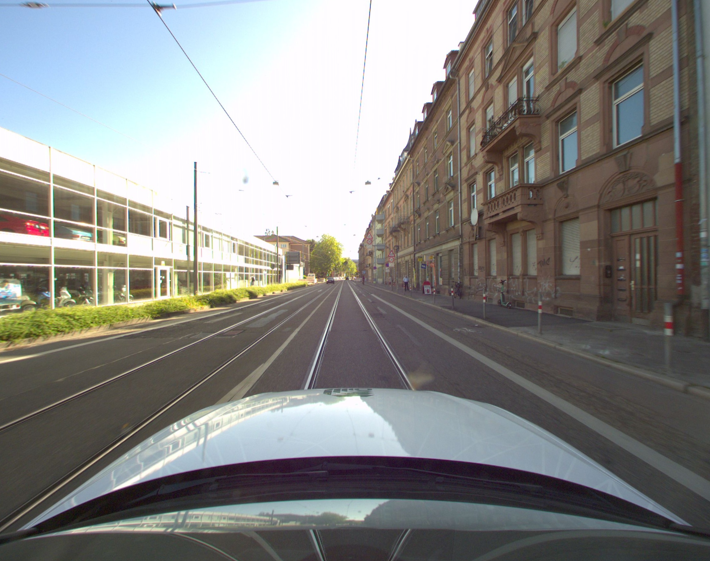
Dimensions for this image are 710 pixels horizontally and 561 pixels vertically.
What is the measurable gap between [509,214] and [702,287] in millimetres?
6624

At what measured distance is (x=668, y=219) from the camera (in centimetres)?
731

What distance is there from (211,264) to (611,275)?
29025mm

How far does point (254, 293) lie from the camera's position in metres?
23.8

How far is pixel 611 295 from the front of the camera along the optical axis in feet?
30.2

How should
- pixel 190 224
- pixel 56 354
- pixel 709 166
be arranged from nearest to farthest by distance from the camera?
pixel 56 354 < pixel 709 166 < pixel 190 224

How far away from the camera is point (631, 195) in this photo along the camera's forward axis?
8193mm

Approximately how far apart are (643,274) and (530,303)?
14.1ft

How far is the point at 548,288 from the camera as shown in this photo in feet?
37.8

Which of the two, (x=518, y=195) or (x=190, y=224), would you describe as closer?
(x=518, y=195)

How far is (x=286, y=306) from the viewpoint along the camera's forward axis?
50.6ft

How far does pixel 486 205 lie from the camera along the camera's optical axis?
14.4 metres

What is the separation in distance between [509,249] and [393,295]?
1287cm

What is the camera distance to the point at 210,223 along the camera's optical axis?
1049 inches

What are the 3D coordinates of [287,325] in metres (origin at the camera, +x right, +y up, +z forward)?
(-2.19, -1.40, 9.48)

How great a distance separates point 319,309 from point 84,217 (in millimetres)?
20149

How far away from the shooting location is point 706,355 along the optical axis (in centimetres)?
561

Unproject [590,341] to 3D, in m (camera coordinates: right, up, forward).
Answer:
(5.18, -1.32, 6.81)

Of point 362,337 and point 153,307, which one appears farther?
point 153,307

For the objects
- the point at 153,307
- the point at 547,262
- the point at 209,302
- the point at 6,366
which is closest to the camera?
the point at 6,366

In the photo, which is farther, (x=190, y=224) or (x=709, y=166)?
(x=190, y=224)

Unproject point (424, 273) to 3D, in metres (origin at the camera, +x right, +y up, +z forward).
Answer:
(6.62, 0.72, 28.94)

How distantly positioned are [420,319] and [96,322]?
10.9m
